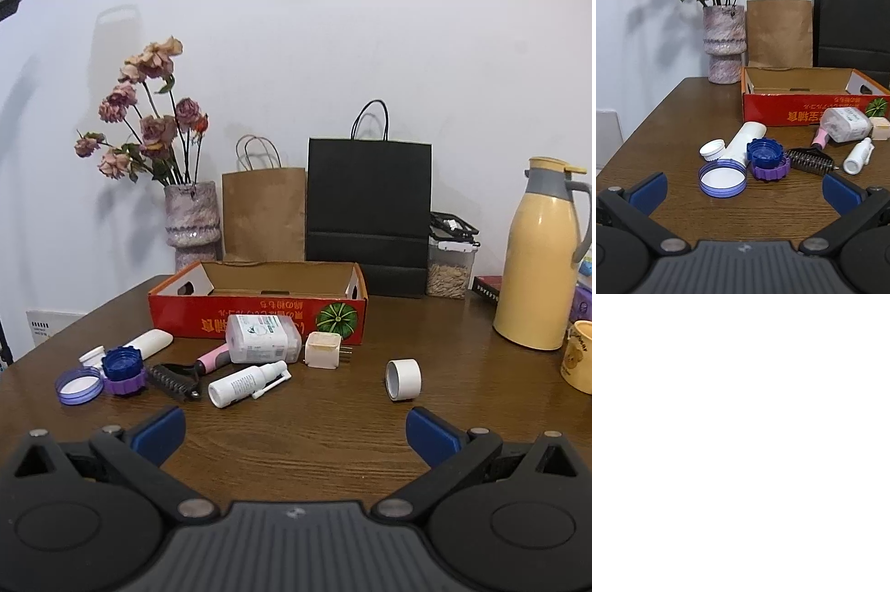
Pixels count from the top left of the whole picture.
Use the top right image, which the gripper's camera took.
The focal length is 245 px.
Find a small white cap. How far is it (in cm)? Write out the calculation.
Location: (711, 150)
Opposite edges: (701, 156), (725, 144)
Span in the image = √((725 − 701)² + (156 − 144)²) = 27 px
Physical span ≈ 4.1 cm
Depth = focal length × physical span ÷ span in the image = 245 × 4.1 ÷ 27 = 37.2 cm
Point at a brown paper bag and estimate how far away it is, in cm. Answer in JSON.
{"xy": [779, 33], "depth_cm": 72.3}
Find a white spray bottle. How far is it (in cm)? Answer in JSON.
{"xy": [858, 155], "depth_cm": 34.3}
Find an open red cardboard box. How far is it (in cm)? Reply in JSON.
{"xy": [815, 110], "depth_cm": 47.6}
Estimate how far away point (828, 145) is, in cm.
42.0
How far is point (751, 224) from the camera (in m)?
0.267
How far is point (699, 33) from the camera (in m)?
0.806
